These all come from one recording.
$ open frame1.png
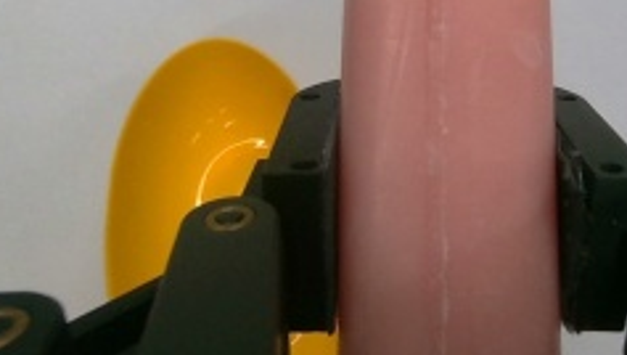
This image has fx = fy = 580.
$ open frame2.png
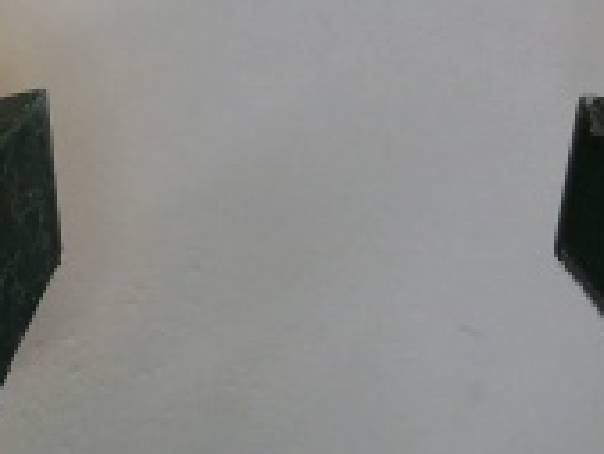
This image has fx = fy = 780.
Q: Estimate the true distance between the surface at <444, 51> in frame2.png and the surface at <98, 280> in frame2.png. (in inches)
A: 5.2
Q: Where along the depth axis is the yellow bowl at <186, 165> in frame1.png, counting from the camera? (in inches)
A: 8.1
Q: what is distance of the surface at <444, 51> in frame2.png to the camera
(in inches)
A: 10.0
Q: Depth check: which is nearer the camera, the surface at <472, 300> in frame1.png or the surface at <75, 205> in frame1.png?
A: surface at <472, 300> in frame1.png
